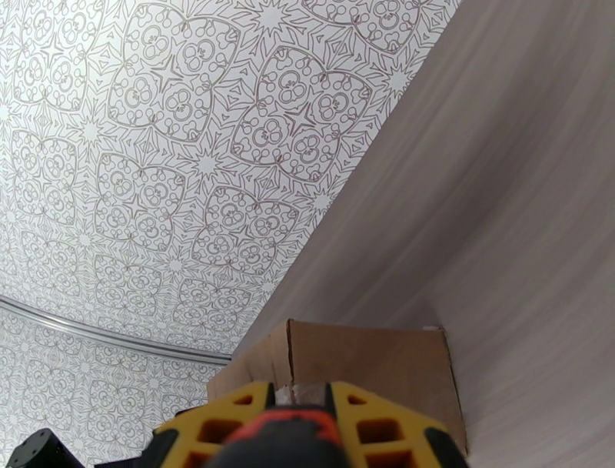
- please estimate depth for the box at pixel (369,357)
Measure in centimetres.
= 21.6
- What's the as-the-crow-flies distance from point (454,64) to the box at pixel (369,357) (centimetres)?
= 34.8
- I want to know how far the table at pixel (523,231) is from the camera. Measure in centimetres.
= 21.7
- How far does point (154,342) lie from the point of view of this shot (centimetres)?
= 80.2
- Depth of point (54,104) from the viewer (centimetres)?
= 35.3
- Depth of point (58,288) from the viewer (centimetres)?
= 61.5
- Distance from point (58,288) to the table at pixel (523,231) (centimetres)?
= 90.2
